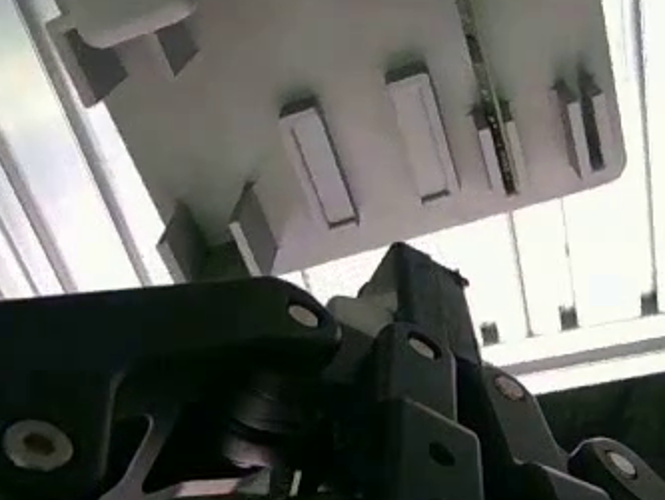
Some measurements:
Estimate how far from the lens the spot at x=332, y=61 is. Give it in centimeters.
33.3 centimetres

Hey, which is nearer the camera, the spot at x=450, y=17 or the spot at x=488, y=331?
the spot at x=450, y=17

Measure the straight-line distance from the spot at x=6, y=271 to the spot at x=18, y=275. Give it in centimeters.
0.6 centimetres

